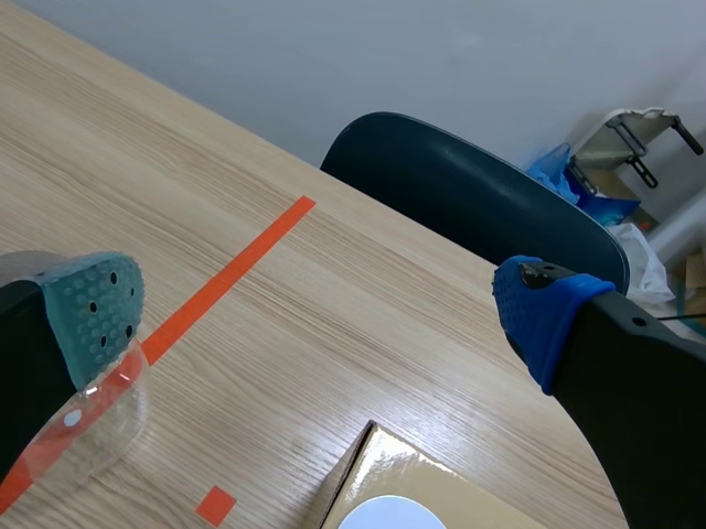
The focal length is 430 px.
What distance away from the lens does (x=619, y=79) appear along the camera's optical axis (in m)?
1.74

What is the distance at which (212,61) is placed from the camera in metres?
0.94

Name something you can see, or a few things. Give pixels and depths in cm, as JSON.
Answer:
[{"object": "box", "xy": [412, 475], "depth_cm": 23.7}, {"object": "flask", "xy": [83, 423], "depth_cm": 23.8}]

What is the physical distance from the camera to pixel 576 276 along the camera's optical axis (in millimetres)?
91

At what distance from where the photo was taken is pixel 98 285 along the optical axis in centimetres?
9.2

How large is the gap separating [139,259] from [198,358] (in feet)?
0.40

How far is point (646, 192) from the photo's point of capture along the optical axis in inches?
84.26

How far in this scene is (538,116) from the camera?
5.394 ft

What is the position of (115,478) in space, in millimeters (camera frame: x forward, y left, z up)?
(284, 163, -145)

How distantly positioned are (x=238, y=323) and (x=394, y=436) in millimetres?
196

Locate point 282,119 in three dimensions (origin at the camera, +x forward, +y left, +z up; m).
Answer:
(1.127, 0.200, 0.373)

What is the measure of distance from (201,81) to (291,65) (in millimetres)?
216

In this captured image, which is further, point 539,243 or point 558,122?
point 558,122

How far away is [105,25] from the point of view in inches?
31.95

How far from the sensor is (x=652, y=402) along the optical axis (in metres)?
0.07

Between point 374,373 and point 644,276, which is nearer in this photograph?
point 374,373

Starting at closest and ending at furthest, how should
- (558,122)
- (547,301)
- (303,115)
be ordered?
(547,301), (303,115), (558,122)

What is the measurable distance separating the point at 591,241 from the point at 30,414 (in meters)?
0.59
